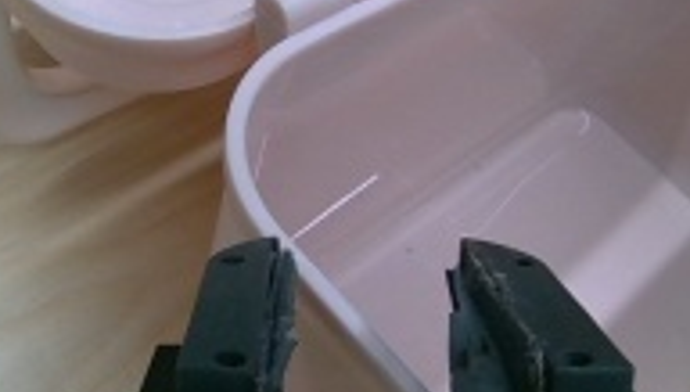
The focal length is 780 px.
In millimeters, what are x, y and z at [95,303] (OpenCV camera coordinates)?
(-74, 32, 225)

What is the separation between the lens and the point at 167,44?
0.132 meters

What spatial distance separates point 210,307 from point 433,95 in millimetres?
128

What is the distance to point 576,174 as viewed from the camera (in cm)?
30.3

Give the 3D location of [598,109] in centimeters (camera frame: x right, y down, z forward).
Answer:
(10.0, -3.3, 31.8)

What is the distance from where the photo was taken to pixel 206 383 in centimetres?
7.3

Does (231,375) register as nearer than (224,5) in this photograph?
Yes

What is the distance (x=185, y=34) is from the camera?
0.132 metres

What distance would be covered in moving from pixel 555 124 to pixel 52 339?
20.3 cm

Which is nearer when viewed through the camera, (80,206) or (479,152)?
(80,206)

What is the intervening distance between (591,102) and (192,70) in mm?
219

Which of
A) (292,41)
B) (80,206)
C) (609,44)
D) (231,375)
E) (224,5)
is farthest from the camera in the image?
(609,44)

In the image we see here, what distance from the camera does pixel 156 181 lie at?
0.252 m

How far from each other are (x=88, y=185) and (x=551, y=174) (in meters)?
0.168

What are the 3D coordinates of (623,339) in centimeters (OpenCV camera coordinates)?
(9.5, 4.9, 26.8)

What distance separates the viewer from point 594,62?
292 millimetres

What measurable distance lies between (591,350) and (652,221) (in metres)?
0.239

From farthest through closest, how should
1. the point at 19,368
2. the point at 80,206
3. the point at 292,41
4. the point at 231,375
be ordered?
1. the point at 80,206
2. the point at 19,368
3. the point at 292,41
4. the point at 231,375

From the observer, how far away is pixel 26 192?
23.8cm

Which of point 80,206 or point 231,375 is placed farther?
point 80,206

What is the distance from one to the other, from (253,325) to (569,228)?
226 mm

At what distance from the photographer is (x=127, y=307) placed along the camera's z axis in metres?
0.227

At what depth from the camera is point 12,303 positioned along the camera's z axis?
21.8 centimetres
